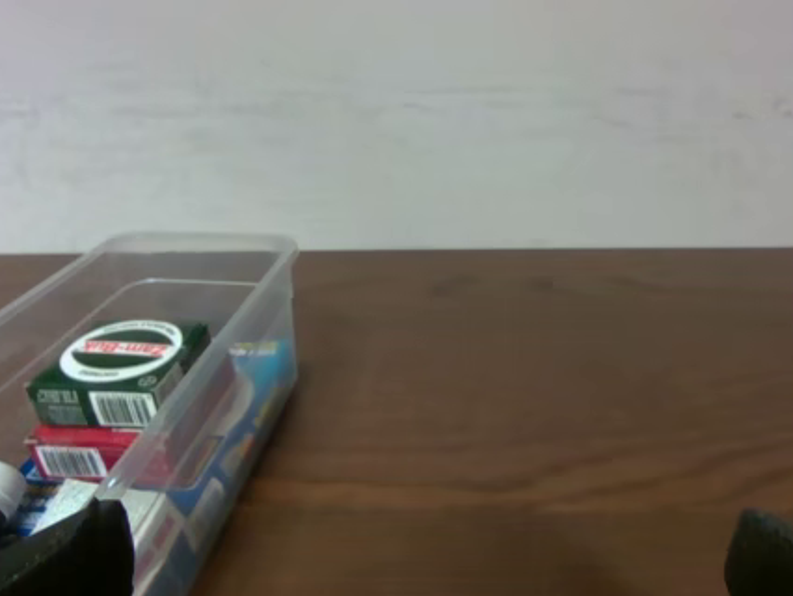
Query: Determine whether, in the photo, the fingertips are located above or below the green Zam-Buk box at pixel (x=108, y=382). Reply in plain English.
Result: The fingertips appear below the green Zam-Buk box at pixel (x=108, y=382) in the photo.
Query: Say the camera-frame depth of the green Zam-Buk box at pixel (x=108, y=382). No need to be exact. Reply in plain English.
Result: It's 11 inches away.
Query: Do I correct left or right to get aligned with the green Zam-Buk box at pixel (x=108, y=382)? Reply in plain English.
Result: Left!
